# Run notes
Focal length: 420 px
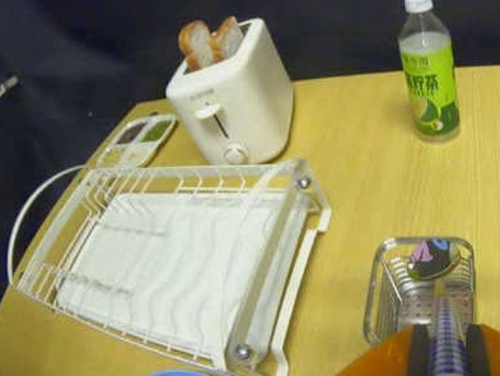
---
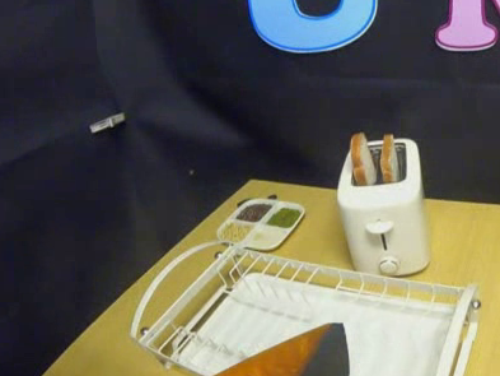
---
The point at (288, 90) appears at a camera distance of 875 mm.
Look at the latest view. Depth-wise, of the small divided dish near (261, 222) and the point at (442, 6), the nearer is the point at (442, 6).
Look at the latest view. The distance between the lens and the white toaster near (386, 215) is 546 mm.
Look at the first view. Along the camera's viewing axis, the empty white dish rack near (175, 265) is 505 mm out.
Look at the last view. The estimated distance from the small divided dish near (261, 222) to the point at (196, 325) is 288 mm.
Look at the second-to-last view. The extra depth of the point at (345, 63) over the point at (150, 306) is 272 mm.
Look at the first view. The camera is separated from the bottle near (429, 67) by 413 mm.
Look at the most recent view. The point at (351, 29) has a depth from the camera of 731 mm.
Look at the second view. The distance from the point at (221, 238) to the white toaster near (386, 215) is 371 mm.
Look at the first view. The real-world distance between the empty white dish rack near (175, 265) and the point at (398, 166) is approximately 312 mm.
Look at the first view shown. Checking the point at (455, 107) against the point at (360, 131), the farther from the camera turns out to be the point at (360, 131).
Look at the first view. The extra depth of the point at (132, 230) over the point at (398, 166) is 109 mm.
